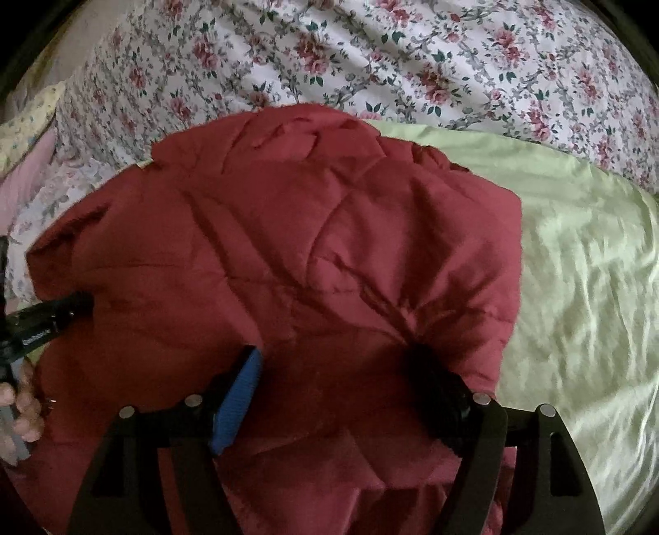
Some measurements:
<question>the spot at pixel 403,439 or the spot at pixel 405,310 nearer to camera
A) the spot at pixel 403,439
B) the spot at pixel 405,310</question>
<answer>A)</answer>
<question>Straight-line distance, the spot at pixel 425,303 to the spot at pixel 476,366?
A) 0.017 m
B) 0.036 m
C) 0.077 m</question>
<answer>B)</answer>
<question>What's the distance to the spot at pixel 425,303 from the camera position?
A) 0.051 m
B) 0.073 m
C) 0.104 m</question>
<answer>C)</answer>
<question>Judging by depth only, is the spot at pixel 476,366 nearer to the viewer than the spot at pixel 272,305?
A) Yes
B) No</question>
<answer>A)</answer>
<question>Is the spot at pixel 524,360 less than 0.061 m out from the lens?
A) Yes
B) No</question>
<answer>B)</answer>
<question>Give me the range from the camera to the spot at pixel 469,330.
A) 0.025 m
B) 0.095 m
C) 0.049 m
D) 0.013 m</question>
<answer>B)</answer>
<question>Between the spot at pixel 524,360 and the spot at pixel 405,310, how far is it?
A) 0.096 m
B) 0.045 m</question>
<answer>A)</answer>
